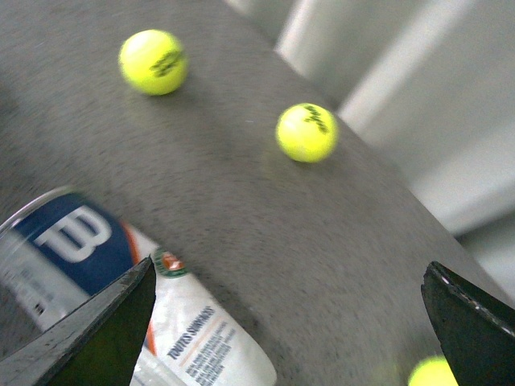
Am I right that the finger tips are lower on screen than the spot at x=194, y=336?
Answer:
no
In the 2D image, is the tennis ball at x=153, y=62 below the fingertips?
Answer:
no
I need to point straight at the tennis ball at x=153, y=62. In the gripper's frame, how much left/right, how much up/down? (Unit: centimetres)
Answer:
11.8 to the left, 2.5 up
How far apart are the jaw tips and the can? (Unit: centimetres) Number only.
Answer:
17.5
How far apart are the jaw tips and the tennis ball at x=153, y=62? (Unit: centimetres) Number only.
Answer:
30.6
